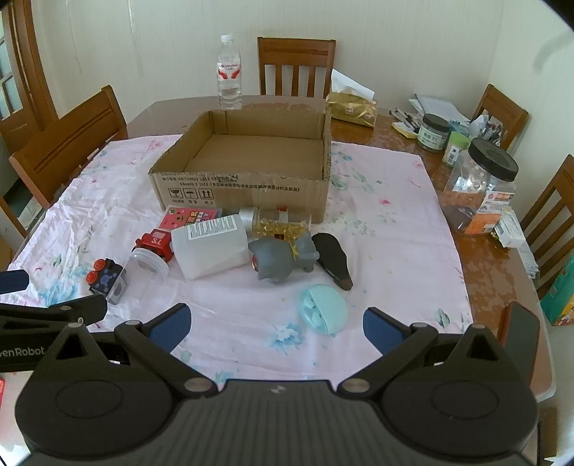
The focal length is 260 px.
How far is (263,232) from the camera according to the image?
1.101ft

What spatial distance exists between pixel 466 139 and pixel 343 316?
50.6cm

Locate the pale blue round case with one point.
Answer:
[324, 308]

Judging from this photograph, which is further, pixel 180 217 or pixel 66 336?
pixel 180 217

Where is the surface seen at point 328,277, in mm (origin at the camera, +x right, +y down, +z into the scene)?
(62, 38, 322)

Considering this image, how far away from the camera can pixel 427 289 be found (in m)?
0.308

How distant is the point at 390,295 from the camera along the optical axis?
304 millimetres

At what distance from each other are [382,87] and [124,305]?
150.2cm

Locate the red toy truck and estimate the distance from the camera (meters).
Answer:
(154, 243), 0.321 meters

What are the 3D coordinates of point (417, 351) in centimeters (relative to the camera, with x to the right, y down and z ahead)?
(4.2, 3.2, 6.8)

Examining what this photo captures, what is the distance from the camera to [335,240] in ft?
1.135

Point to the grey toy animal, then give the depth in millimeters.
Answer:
(283, 258), 296 millimeters

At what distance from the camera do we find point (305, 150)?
1.609 ft

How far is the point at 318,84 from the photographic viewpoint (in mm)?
1185

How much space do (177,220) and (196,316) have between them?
0.477 ft

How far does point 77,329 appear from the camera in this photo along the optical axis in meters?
0.069

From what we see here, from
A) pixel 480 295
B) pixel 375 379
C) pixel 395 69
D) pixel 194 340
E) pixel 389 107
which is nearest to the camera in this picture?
pixel 375 379

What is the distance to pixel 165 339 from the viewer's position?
10.4 centimetres

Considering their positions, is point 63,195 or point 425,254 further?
point 63,195

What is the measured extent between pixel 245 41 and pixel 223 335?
140.7cm

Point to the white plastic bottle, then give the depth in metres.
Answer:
(211, 247), 0.285 metres
